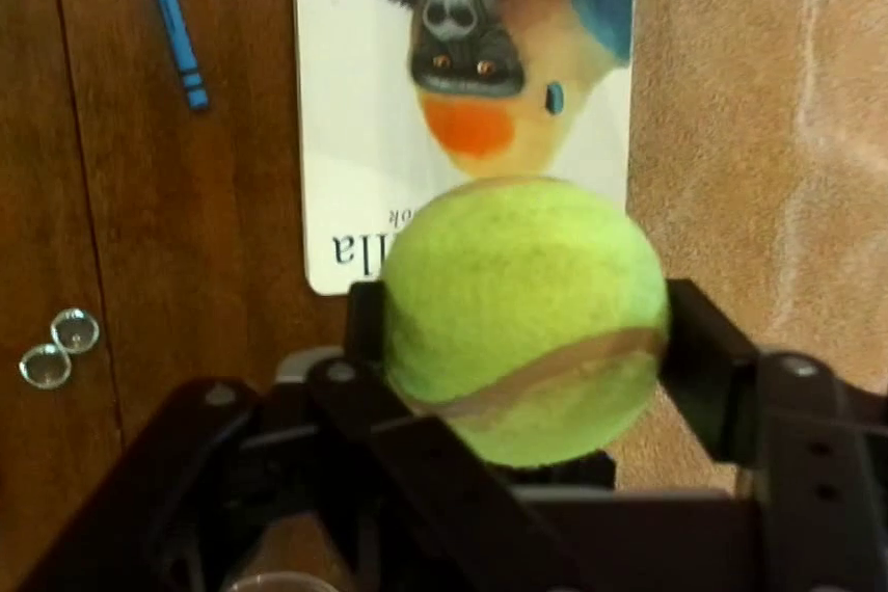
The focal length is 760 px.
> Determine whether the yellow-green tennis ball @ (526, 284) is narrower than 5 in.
yes
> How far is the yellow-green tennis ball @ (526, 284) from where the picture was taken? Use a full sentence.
In this image, the depth of the yellow-green tennis ball @ (526, 284) is roughly 5.4 in.
